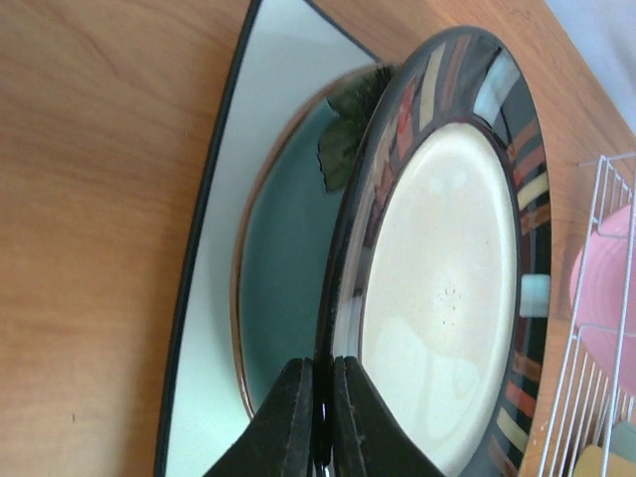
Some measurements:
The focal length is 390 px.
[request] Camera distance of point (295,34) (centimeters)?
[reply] roughly 14.4 centimeters
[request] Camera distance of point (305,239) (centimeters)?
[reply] roughly 13.7 centimeters
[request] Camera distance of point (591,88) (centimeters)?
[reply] roughly 40.6 centimeters
